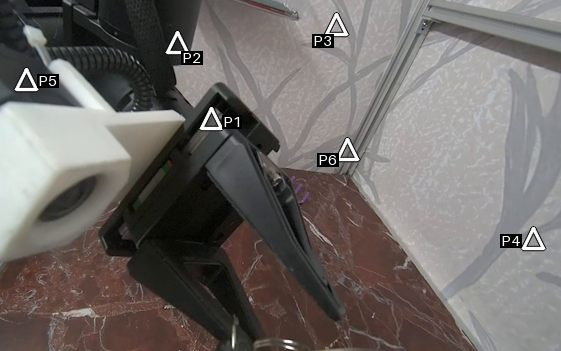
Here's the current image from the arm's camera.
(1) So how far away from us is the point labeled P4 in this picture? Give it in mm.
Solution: Roughly 497 millimetres.
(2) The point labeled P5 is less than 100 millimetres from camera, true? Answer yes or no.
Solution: Yes
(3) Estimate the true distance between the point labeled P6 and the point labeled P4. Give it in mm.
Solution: Just about 443 millimetres.
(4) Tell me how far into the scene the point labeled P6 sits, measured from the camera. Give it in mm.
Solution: Somewhere near 864 millimetres.
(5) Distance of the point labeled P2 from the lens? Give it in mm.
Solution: That's 159 millimetres.
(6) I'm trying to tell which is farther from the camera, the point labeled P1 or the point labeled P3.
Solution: Probably the point labeled P3.
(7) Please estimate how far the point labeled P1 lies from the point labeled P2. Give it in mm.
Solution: Just about 61 millimetres.
